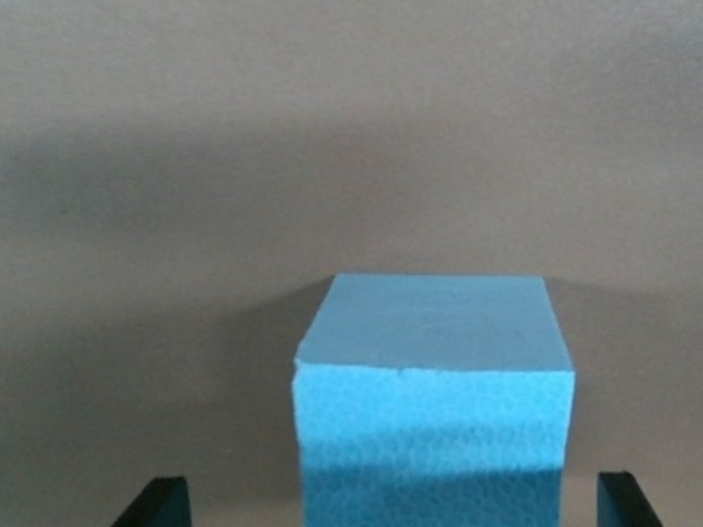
Give me the direct distance from the blue block located at x=435, y=431 to the spot at pixel x=431, y=218. (in cm) Tell me briefly. -> Close to 7.2 cm.
Given the spot at pixel x=691, y=231 and the blue block located at x=435, y=431, return the one closer to the camera. Tell me briefly. -> The blue block located at x=435, y=431 is closer to the camera.
Looking at this photo, what's the depth of the spot at pixel x=372, y=192? (in cm) Tell me briefly. -> I'd estimate 18.9 cm.
For this image, determine the depth of the spot at pixel x=351, y=274. (in cm) Tell me briefly. -> I'd say 19.6 cm.
Less than 10 cm from the camera: is that where the spot at pixel x=287, y=329 is? Answer yes or no. -> no
Along the optical axis, what's the offset from the spot at pixel x=335, y=374 to the spot at pixel x=431, y=218? (in cm) Tell me briefly. -> by 5.7 cm
